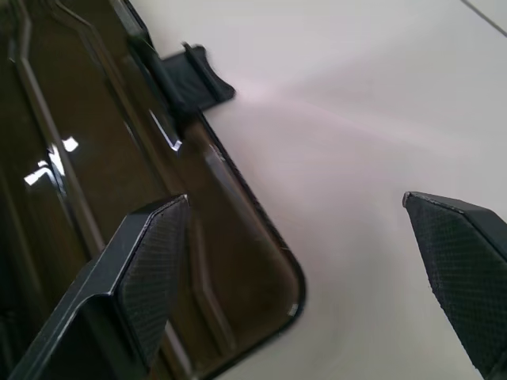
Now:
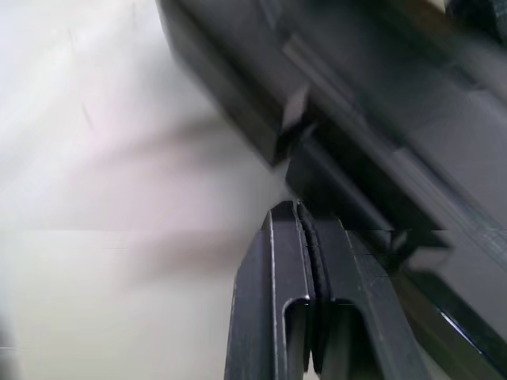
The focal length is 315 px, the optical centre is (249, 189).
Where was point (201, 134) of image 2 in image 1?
out of view
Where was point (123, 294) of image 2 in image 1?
out of view
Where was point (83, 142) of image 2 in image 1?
out of view
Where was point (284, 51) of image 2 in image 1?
out of view
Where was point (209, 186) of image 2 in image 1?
out of view
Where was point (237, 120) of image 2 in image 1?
out of view
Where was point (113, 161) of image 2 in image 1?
out of view
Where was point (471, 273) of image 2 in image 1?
out of view
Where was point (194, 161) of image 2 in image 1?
out of view
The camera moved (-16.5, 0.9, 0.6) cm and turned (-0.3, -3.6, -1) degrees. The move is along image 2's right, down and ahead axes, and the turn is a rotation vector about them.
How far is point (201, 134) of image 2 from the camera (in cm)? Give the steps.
Match in image 1: out of view, so can't triangulate
Depth ≈ 12.2 cm
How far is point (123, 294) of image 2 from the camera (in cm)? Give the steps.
Match in image 1: out of view, so can't triangulate
Depth ≈ 10.0 cm
